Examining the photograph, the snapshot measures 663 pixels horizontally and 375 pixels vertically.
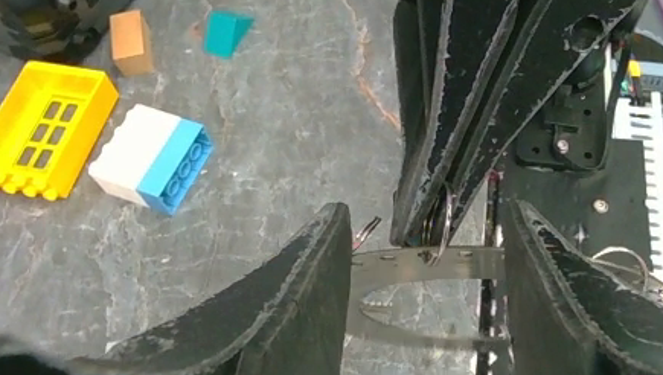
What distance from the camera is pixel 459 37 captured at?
0.499 feet

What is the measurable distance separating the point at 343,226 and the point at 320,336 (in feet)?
0.093

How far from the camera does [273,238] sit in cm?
49.3

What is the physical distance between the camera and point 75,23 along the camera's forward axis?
0.553 m

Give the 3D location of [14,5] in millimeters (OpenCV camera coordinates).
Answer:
(-228, -134, 510)

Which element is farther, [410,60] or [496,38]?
[410,60]

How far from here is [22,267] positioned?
19.97 inches

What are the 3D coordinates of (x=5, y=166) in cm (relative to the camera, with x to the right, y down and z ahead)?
(-23.8, -1.7, 52.9)

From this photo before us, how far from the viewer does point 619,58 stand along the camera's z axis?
0.534m

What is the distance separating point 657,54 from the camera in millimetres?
523

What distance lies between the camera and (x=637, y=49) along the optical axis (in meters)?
0.530

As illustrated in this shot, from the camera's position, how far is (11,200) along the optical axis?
535 millimetres

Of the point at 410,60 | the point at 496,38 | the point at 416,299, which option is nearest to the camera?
the point at 496,38

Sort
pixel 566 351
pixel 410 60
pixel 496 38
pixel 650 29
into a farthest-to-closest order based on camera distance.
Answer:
pixel 650 29, pixel 410 60, pixel 496 38, pixel 566 351

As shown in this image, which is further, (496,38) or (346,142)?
(346,142)

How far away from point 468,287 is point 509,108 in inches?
12.31

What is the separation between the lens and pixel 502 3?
145 mm

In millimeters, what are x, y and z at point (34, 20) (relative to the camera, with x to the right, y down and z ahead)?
(-221, -127, 525)

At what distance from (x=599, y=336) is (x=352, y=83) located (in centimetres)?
48.6

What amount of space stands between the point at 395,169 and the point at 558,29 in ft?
1.185

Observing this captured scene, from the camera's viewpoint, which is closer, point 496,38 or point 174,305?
point 496,38

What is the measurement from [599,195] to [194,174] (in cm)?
30.6

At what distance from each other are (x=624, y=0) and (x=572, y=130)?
1.221 ft
